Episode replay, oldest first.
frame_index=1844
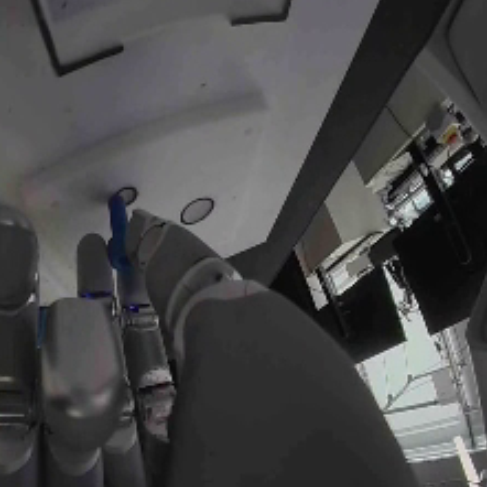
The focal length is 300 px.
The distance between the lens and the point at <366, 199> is 165.3cm.
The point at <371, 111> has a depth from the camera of 20.2cm.
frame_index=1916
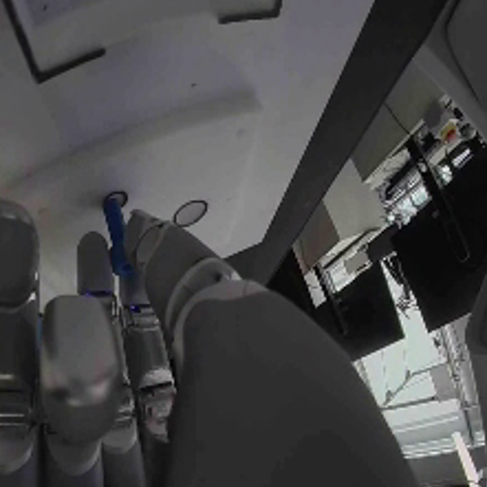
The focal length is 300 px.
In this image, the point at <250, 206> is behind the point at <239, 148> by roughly 7.3cm.
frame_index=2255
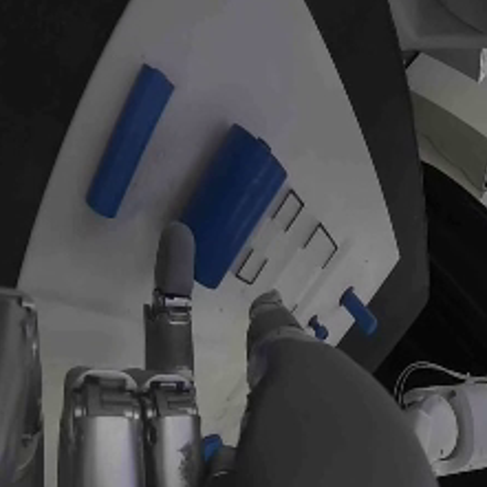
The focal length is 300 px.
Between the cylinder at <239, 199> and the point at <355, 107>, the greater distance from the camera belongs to the point at <355, 107>.
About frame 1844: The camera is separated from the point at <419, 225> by 111.1cm.
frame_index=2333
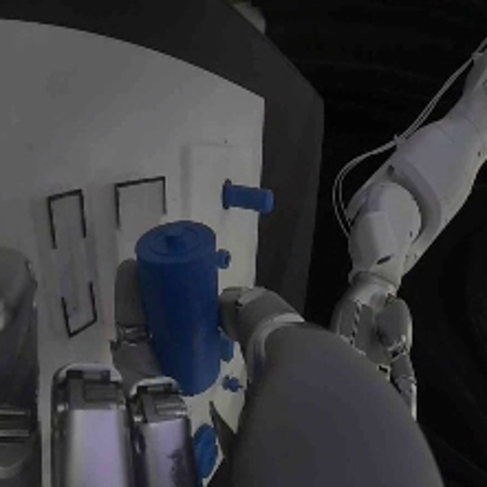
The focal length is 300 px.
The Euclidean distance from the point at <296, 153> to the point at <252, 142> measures 20.0cm.
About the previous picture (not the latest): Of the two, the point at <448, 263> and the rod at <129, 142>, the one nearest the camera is the rod at <129, 142>.
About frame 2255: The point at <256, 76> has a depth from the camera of 14.7cm.
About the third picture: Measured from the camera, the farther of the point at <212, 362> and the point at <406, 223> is the point at <406, 223>.
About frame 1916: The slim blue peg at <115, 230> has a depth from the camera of 12.0cm.
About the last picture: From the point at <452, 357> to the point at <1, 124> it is 112.3cm.
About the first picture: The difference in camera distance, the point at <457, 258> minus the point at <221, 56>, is 83.7cm.
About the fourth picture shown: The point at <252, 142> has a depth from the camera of 33.0cm.
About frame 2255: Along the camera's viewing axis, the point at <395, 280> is 43.9cm out.
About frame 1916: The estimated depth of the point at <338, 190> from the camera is 153.0cm.
